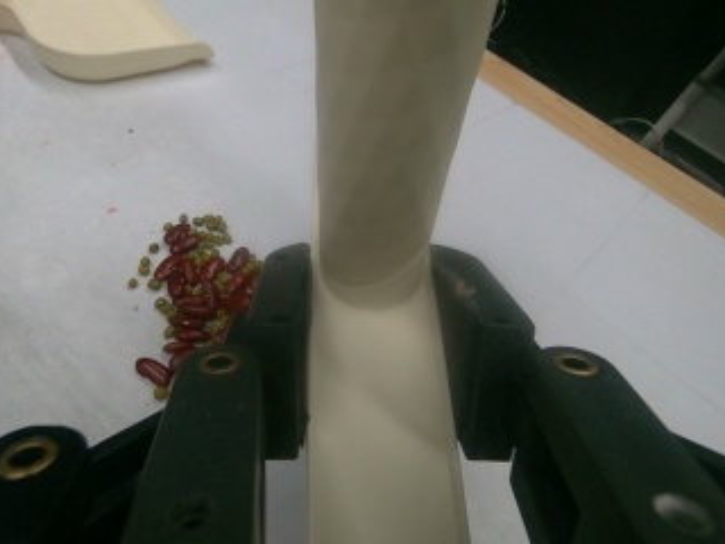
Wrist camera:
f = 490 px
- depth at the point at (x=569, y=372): 72mm
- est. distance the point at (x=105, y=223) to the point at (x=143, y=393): 91mm
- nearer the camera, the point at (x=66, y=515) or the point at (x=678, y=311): the point at (x=66, y=515)
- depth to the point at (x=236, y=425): 59mm
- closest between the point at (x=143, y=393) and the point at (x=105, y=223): the point at (x=143, y=393)
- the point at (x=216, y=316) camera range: 209mm
